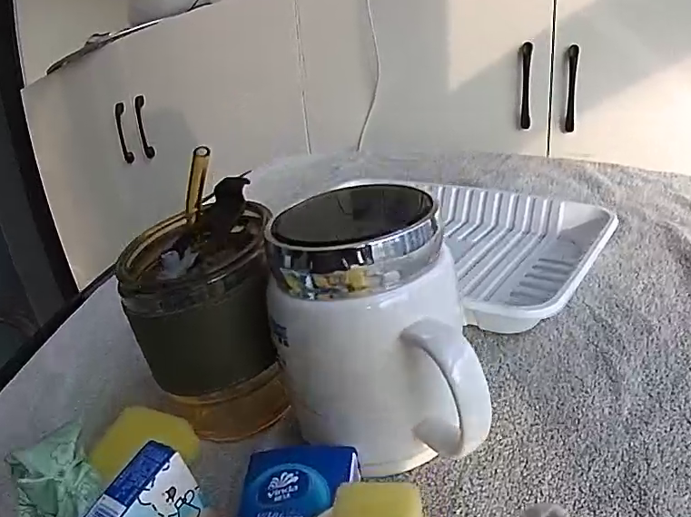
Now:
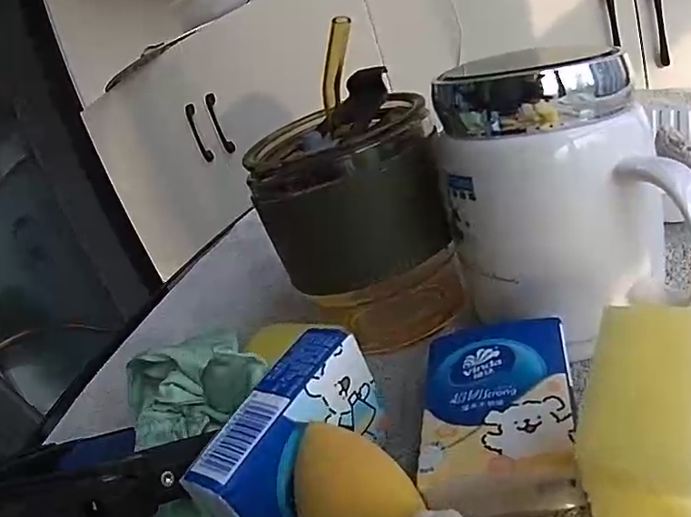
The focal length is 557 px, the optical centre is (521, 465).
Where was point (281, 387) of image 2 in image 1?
[121, 494]
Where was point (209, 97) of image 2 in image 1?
[138, 99]
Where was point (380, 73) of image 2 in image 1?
[242, 182]
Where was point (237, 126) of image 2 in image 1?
[160, 132]
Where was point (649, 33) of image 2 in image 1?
[559, 98]
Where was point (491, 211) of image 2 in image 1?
[302, 357]
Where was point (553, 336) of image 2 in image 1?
[345, 464]
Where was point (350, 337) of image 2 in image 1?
[178, 451]
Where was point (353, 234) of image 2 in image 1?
[197, 352]
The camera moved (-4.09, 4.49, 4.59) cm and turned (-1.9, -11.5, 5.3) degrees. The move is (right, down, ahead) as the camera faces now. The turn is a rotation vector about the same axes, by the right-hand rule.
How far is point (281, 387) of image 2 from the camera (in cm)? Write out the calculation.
Match in image 1: (121, 494)
Lens distortion: too large to triangulate
Estimated depth ≈ 16.8 cm
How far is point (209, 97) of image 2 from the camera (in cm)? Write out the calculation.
Match in image 1: (138, 99)
Lens distortion: too large to triangulate
Estimated depth ≈ 72.6 cm
